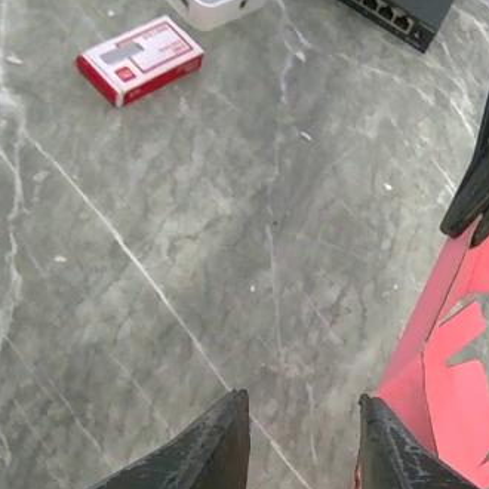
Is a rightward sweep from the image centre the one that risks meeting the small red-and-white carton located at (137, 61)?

no

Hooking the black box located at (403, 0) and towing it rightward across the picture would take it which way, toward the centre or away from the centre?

away from the centre

